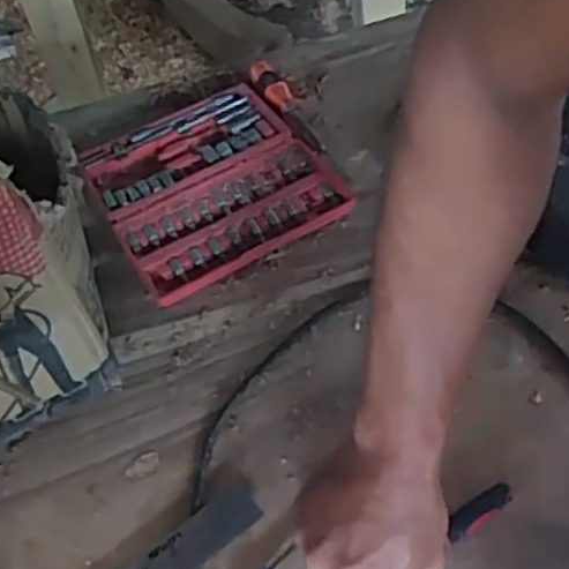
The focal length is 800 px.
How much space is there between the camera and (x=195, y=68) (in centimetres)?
224.4

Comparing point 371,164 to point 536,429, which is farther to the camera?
point 371,164

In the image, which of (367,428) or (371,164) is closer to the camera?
(367,428)

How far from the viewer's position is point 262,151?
2.927 feet

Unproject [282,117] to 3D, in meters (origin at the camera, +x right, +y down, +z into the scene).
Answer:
(-0.003, -0.199, 0.938)

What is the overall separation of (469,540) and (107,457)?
0.30 metres

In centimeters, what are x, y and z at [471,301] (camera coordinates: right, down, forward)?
(10.4, 0.9, 45.3)

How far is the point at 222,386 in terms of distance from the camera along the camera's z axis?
0.73 metres

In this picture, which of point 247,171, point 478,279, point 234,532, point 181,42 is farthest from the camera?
point 181,42

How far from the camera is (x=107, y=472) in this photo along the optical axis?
0.69 m

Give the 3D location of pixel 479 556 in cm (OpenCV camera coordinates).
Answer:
(14.1, 19.6, 59.8)

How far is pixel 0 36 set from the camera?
232.2 cm

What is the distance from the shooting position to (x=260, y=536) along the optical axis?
62.9 cm

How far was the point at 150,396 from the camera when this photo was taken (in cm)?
73.0

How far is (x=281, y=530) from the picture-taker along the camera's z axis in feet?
2.07

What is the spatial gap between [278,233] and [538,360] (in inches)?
10.90

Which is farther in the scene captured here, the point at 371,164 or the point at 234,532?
the point at 371,164

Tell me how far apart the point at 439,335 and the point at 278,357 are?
0.29 m

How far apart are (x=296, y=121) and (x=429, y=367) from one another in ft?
1.74

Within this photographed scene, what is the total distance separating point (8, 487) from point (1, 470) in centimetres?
1.8

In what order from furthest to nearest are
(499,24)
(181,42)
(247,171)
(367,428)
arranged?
(181,42) > (247,171) > (367,428) > (499,24)

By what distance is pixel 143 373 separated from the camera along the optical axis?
29.39 inches

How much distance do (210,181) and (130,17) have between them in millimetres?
1835
